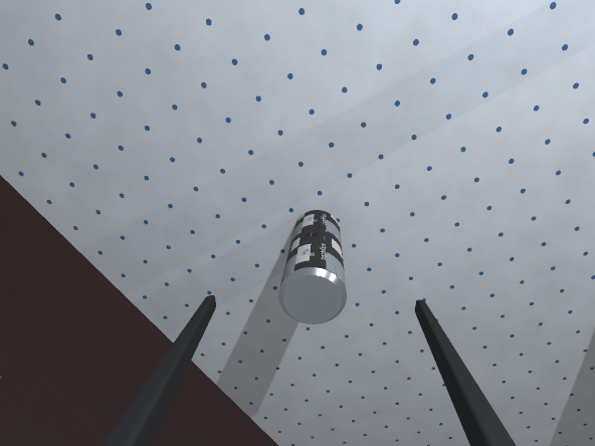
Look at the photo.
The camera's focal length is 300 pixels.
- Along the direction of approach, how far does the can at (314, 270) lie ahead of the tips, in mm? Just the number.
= 87
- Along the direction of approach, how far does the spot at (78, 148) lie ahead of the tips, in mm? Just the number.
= 224
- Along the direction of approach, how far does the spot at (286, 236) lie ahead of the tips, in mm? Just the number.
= 219
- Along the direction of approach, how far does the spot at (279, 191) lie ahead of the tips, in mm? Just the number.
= 220
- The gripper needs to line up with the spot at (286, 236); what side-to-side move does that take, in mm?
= 38 to the left
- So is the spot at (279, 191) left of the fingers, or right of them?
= left
